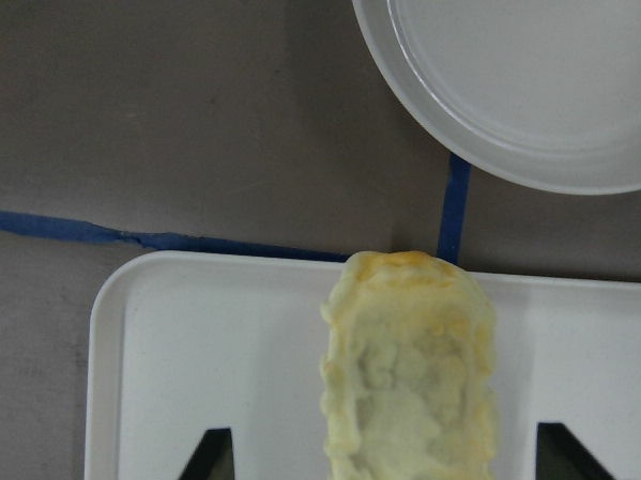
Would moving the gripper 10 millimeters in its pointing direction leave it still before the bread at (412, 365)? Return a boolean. true
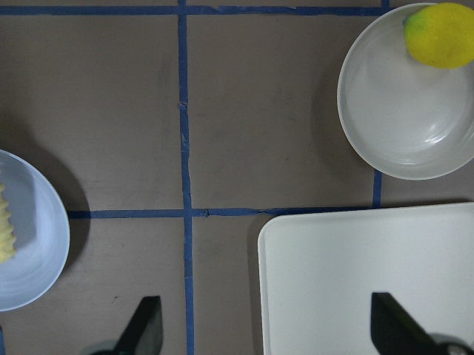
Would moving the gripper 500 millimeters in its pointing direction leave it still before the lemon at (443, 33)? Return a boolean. false
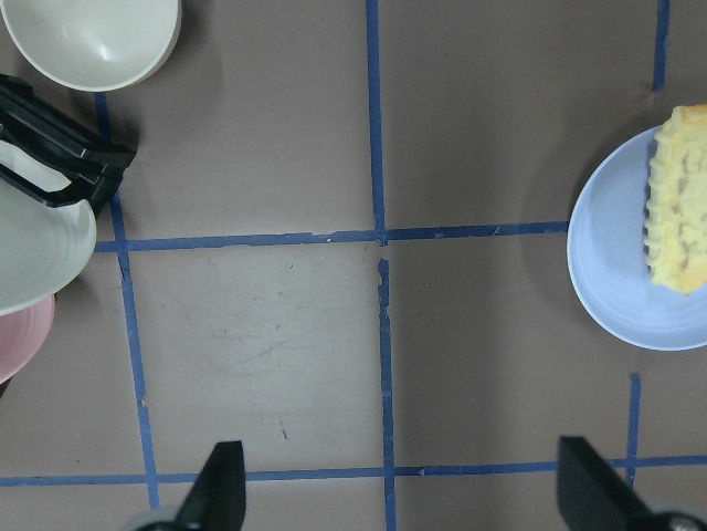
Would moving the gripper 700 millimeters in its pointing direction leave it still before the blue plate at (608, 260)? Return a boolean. false
